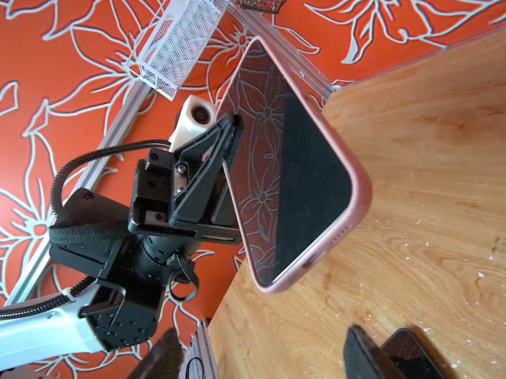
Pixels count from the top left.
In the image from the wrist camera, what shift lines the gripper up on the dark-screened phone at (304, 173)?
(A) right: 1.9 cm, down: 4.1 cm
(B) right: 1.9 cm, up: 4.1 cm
B
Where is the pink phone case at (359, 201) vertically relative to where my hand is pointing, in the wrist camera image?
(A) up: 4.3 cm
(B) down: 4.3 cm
A
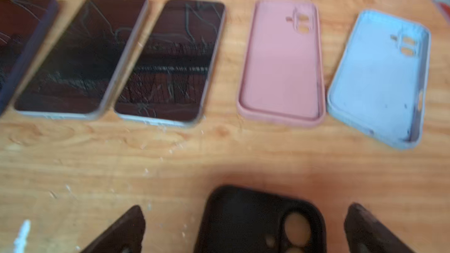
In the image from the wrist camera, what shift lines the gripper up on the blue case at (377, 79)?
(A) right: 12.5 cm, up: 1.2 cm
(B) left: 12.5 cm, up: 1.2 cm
A
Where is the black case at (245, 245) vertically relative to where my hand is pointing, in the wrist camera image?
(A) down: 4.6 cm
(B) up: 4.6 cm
A
